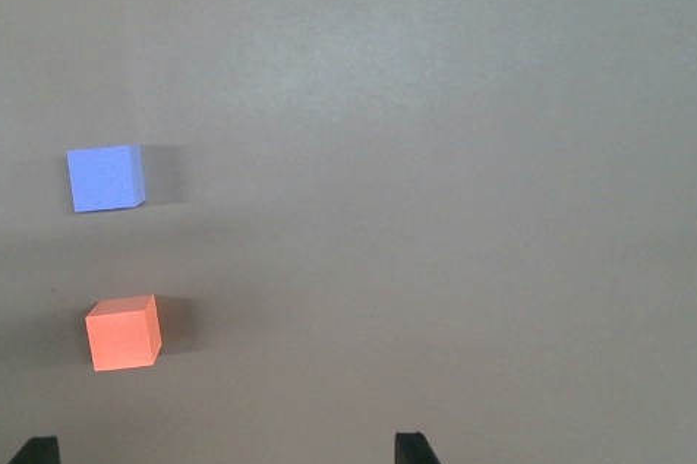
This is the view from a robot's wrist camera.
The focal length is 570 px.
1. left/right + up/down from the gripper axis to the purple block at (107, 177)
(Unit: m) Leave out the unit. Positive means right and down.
[-0.14, -0.07]
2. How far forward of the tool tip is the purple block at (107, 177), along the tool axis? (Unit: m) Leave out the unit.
0.40
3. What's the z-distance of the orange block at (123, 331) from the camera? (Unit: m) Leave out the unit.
0.58
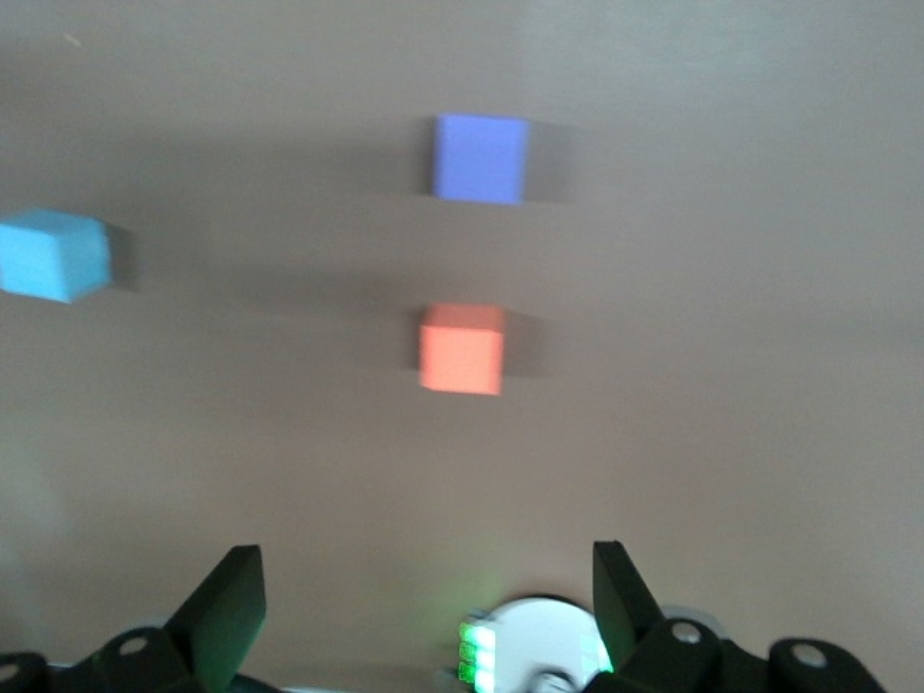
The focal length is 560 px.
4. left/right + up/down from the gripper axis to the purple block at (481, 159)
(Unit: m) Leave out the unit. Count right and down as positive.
[0.02, -0.17]
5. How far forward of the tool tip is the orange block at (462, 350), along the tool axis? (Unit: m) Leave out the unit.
0.32
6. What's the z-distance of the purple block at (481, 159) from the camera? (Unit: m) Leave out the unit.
0.41
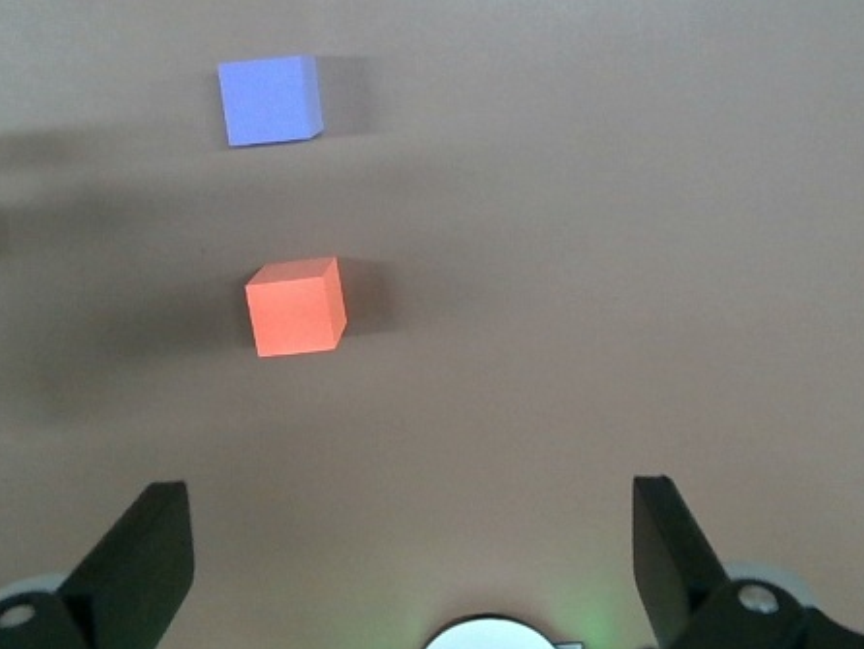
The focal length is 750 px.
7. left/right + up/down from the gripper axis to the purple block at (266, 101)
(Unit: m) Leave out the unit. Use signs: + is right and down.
[-0.13, -0.10]
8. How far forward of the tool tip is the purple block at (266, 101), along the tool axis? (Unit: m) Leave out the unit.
0.39
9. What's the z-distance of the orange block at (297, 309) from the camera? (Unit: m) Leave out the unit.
0.58
